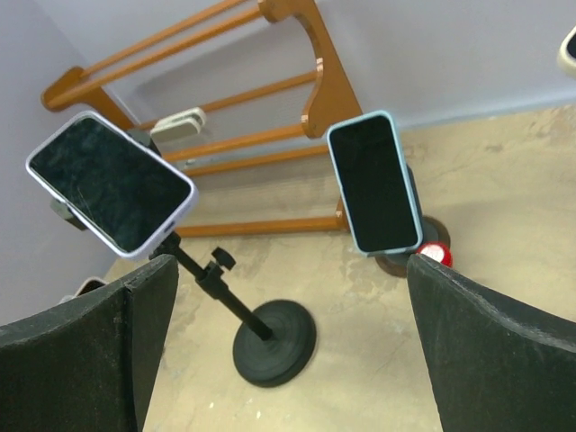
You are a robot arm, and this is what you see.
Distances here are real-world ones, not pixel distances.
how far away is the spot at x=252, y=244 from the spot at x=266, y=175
6.6 inches.

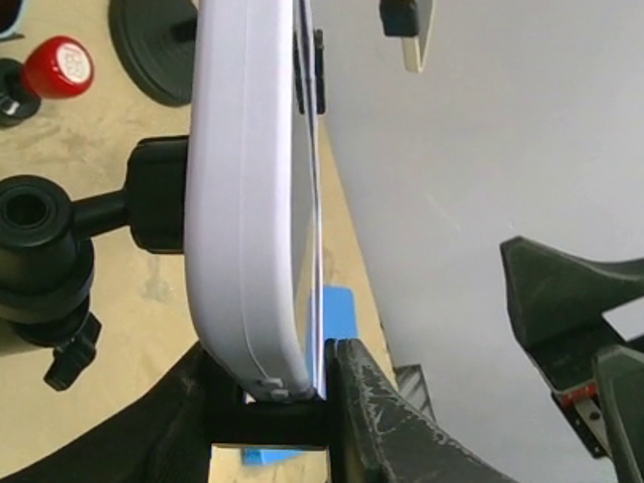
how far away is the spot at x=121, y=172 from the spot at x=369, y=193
16.4 inches.

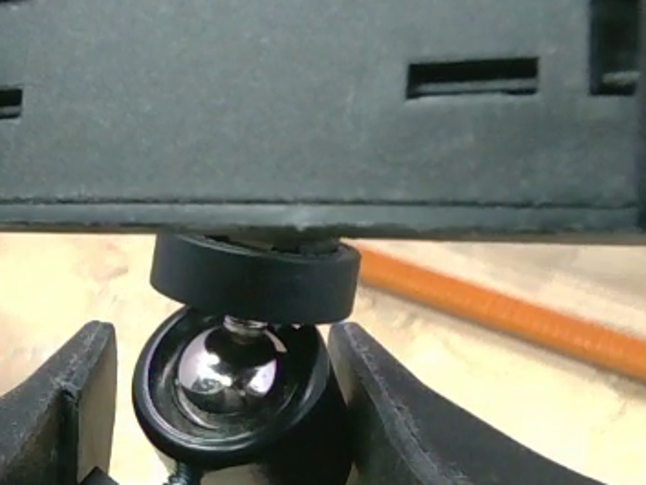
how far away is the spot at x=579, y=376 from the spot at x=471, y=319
2.4 inches.

